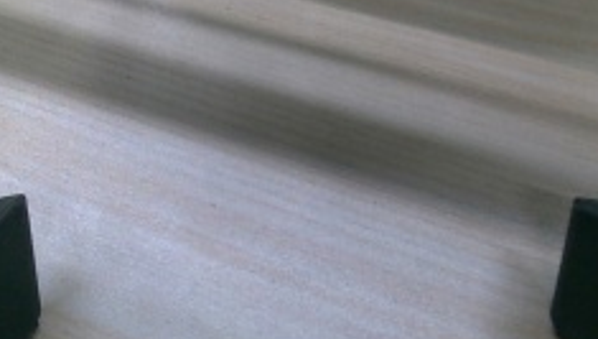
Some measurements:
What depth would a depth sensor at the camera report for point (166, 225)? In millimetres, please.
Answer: 104 mm
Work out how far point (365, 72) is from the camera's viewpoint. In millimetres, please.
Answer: 125 mm
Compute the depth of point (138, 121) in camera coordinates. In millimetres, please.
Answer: 114 mm
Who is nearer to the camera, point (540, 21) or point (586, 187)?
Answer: point (586, 187)
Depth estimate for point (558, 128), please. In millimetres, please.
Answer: 123 mm
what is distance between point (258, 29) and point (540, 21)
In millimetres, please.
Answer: 66 mm
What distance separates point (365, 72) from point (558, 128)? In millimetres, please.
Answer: 42 mm
